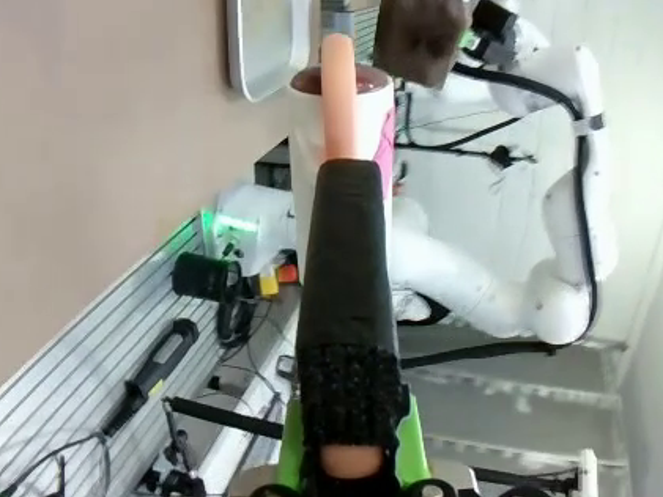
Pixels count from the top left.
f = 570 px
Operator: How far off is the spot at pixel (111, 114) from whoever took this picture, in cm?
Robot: 50.9 cm
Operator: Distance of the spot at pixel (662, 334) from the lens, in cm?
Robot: 333.4 cm
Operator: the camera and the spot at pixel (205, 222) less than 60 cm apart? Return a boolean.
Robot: false
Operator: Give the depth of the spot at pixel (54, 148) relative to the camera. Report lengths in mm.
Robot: 441 mm
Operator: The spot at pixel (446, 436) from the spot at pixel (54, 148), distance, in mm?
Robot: 3271 mm
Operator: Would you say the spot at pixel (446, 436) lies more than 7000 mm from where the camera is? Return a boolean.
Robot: false
